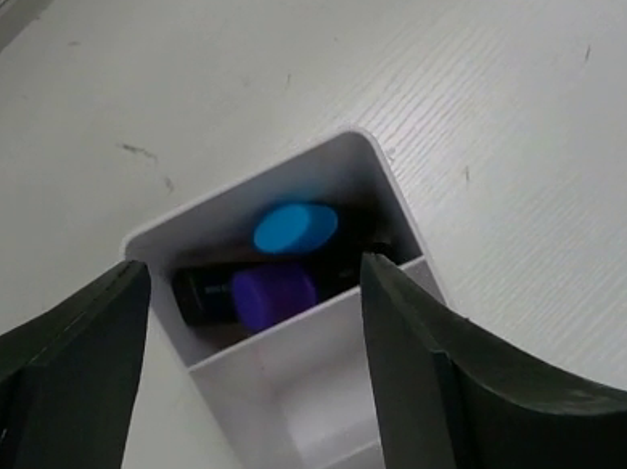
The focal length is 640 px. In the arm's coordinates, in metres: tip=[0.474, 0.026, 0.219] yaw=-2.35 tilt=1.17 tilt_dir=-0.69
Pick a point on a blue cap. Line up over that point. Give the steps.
Blue cap: at (296, 228)
Where the gripper would land: (308, 306)
Offset right in the image ≈ -0.005 m
Offset up in the image ≈ 0.029 m
Image right, in the arm's axes = (cos(yaw), sin(yaw)) = (cos(-2.35), sin(-2.35)) = (-0.703, -0.711)
Image up, in the arm's axes = (-sin(yaw), cos(yaw)) = (0.711, -0.703)
Move = offset right × image right + offset up × image up = -0.005 × (-0.703, -0.711) + 0.029 × (0.711, -0.703) = (0.024, -0.017) m
Target = tip + move = (0.474, 0.026) + (0.024, -0.017) = (0.498, 0.009) m
Length of the move = √(0.024² + (-0.017)²) = 0.029 m
Lined up already (within 0.02 m)? 0.029 ≥ 0.02, so no
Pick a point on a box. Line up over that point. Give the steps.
Box: at (285, 389)
Where the gripper would land: (308, 306)
Offset right in the image ≈ -0.032 m
Offset up in the image ≈ -0.029 m
Image right, in the arm's axes = (cos(yaw), sin(yaw)) = (cos(-2.35), sin(-2.35)) = (-0.703, -0.711)
Image up, in the arm's axes = (-sin(yaw), cos(yaw)) = (0.711, -0.703)
Move = offset right × image right + offset up × image up = -0.032 × (-0.703, -0.711) + (-0.029) × (0.711, -0.703) = (0.002, 0.043) m
Target = tip + move = (0.474, 0.026) + (0.002, 0.043) = (0.476, 0.069) m
Length of the move = √(0.002² + 0.043²) = 0.043 m
Lined up already (within 0.02 m)? 0.043 ≥ 0.02, so no
